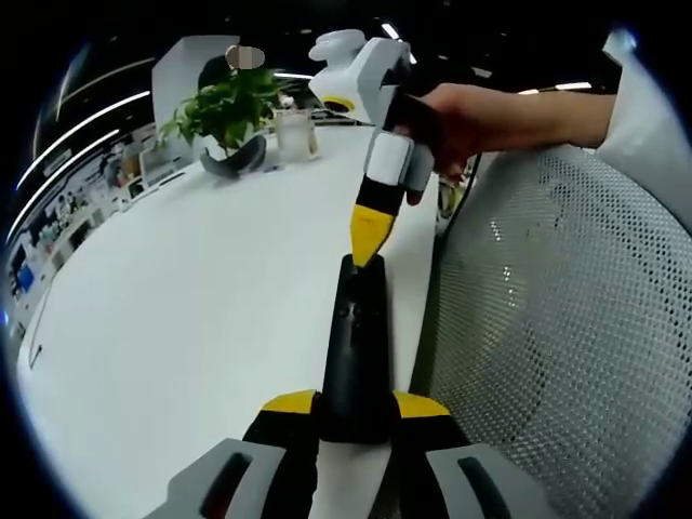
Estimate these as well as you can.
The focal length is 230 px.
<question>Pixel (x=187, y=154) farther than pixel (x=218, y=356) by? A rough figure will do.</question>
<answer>Approx. 132 cm</answer>
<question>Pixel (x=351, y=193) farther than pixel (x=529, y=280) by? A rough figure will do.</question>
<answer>Approx. 24 cm</answer>
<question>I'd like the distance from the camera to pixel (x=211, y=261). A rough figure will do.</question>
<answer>Approx. 23 cm</answer>
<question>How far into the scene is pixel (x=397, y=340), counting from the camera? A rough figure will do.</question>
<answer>Approx. 16 cm</answer>
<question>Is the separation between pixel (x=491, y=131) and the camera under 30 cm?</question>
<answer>Yes</answer>
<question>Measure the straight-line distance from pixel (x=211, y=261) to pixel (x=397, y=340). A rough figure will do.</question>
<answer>Approx. 22 cm</answer>
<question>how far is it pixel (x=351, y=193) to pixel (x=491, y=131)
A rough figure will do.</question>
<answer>Approx. 25 cm</answer>
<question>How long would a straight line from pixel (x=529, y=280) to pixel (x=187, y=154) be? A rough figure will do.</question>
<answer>Approx. 246 cm</answer>
